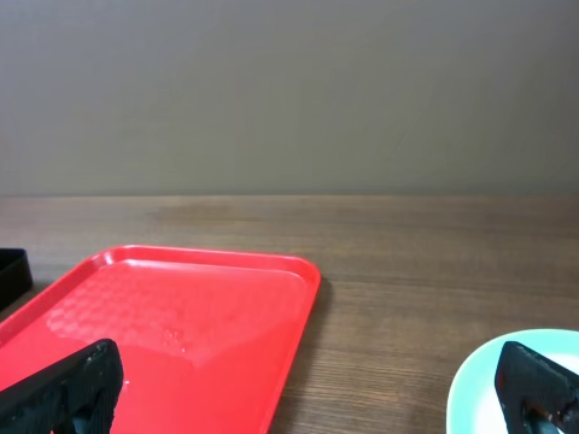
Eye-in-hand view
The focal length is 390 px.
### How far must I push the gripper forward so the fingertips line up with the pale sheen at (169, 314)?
approx. 24.6 cm

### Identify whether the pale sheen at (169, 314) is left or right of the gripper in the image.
left

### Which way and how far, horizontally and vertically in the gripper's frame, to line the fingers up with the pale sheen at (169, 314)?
14.3 cm to the left, then 18.4 cm down

